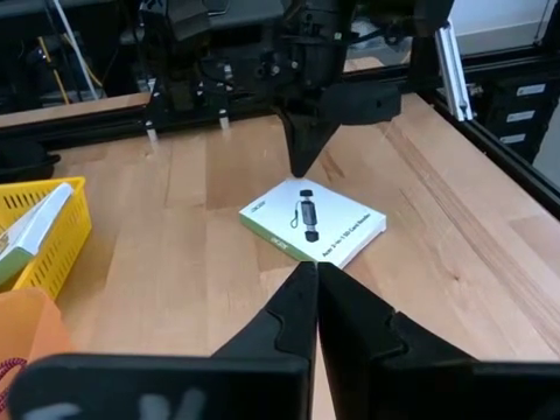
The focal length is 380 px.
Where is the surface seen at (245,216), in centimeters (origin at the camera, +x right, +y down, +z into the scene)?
(-3.4, 0.6, 37.3)

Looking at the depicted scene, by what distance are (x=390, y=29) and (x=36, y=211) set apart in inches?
13.31

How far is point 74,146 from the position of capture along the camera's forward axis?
551mm

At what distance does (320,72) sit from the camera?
336 mm

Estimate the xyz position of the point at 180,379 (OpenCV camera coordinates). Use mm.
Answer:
(-9, 16, 35)

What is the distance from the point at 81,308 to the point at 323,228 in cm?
22.3

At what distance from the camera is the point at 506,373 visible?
3.5 centimetres

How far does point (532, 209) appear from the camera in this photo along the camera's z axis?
0.367m

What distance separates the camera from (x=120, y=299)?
1.057 feet

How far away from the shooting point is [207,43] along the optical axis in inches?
20.27

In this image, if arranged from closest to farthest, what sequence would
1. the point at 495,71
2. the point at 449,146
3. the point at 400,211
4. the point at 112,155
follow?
1. the point at 400,211
2. the point at 449,146
3. the point at 112,155
4. the point at 495,71

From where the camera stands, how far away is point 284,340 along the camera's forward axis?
62mm

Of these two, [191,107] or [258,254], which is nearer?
[258,254]

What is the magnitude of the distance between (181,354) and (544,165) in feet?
6.611

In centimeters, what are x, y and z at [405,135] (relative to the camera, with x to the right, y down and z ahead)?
(16.3, -9.6, 49.5)

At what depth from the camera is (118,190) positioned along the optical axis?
1.489 feet

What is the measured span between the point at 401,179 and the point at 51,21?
29.51 inches

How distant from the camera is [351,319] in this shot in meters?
0.071

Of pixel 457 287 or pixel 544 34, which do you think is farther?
pixel 544 34

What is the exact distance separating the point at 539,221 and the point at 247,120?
0.388 m

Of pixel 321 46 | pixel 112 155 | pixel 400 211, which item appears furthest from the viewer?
pixel 112 155

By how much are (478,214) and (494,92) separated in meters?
0.331
